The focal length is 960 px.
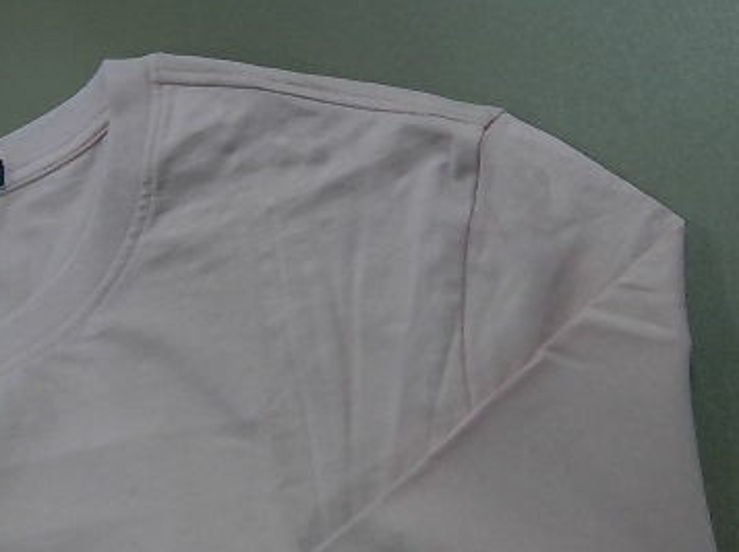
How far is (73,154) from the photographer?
363 millimetres

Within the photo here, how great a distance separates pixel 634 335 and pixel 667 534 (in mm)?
56

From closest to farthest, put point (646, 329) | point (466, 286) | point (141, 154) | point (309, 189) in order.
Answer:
point (646, 329) → point (466, 286) → point (309, 189) → point (141, 154)

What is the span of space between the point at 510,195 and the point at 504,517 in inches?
3.89

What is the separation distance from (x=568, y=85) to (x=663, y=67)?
3.0cm

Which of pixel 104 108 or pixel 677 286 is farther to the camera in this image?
pixel 104 108

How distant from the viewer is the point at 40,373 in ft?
1.13

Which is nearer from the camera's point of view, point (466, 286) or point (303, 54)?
point (466, 286)

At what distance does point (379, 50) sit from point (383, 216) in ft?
0.20

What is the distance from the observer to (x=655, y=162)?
11.46 inches

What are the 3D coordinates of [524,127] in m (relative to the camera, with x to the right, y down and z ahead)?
(0.050, -0.048, 0.305)

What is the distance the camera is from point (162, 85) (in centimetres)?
35.4

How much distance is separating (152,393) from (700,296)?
0.18 m

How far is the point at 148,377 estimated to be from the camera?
331 mm

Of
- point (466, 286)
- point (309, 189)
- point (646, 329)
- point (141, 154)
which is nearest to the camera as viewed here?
point (646, 329)

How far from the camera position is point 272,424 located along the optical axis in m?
0.31

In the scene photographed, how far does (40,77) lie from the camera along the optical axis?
37.8 centimetres

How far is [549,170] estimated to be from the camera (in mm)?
299

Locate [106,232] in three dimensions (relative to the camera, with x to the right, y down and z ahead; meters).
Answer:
(-0.095, -0.016, 0.349)

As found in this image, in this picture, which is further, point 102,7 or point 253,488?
point 102,7

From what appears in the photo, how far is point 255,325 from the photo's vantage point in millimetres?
322

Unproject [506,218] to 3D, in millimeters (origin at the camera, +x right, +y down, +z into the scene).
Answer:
(43, -18, 301)

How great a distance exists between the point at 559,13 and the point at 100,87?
174 mm
